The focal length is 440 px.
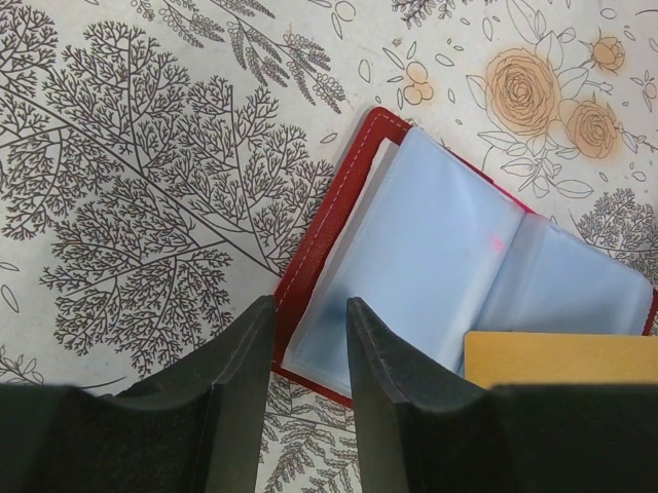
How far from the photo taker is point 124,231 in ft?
0.465

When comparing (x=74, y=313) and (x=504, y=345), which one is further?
(x=504, y=345)

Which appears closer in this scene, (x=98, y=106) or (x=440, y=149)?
(x=98, y=106)

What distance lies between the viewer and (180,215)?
5.79 inches

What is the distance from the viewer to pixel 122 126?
0.143m

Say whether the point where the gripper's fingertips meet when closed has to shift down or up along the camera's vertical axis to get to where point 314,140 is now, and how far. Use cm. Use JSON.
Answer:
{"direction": "up", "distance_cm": 6.0}

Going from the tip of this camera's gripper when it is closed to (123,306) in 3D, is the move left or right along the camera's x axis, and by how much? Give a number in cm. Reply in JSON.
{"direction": "left", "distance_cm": 6.0}

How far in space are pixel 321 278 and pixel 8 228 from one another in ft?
0.329

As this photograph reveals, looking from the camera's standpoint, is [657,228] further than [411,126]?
Yes

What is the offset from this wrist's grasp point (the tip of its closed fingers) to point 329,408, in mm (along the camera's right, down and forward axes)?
(6, 38, 9)

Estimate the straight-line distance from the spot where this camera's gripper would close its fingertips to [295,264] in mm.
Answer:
17

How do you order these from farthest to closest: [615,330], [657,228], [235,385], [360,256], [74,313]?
[657,228] → [615,330] → [360,256] → [74,313] → [235,385]

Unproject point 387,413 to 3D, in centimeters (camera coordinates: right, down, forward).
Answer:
(1.0, 2.9, 7.5)

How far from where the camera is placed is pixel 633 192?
210 millimetres

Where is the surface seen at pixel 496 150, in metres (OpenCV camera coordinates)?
(0.070, -0.040, 0.188)

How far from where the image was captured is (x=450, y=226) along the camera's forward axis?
6.60 inches

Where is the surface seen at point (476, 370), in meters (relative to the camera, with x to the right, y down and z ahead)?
(0.055, 0.046, 0.165)

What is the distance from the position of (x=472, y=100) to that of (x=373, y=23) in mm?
51

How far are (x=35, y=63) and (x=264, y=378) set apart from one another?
0.122 meters

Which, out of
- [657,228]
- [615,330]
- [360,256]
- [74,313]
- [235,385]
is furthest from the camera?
[657,228]

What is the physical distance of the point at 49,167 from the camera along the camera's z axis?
136 mm

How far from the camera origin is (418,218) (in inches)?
6.46

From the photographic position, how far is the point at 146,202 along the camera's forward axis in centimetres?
14.4

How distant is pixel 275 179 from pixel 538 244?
0.106 metres

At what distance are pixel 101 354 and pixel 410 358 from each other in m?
0.100

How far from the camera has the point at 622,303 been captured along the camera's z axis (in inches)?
7.29

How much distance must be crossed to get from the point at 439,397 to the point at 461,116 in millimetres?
143
